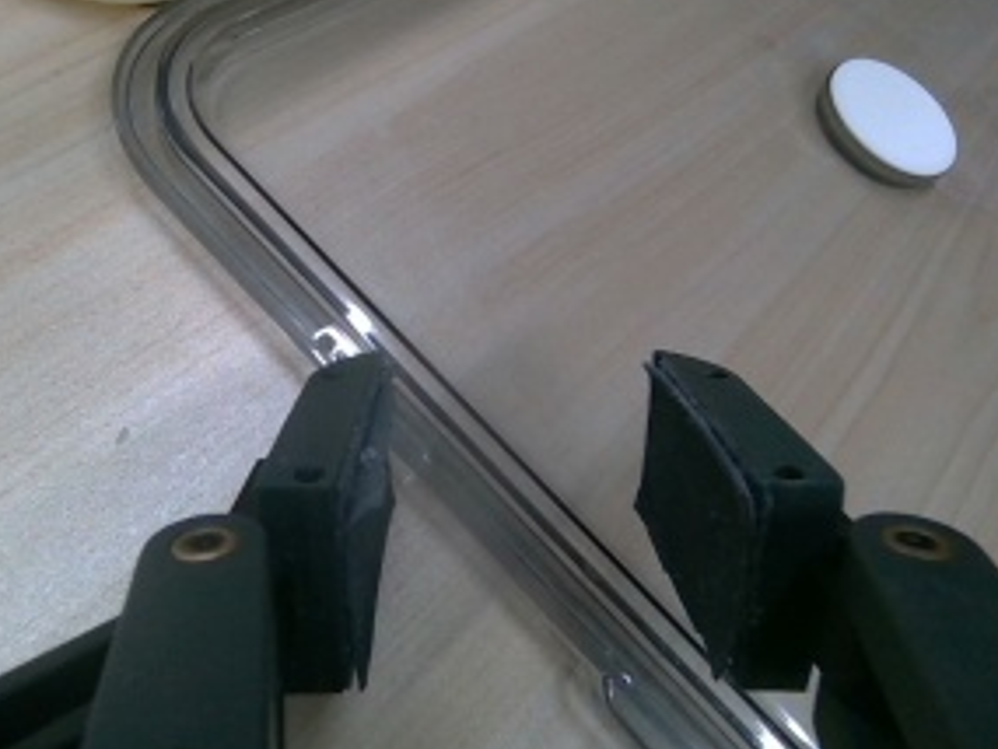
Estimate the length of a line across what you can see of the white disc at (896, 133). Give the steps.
True size ≈ 3.5 cm
Edge pixels: (833, 70), (939, 176)
Size in the image = √((939 − 833)² + (176 − 70)²) = 150 px
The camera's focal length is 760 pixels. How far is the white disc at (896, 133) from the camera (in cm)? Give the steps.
Distance from the camera = focal length × true size / size in the image = 760 × 3.5 / 150 = 17.7 cm
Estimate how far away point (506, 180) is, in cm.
14.2
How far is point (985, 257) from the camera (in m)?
0.179
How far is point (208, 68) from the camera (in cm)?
13.2
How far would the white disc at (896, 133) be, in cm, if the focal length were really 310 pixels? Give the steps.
Distance from the camera = focal length × true size / size in the image = 310 × 3.5 / 150 = 7.2 cm
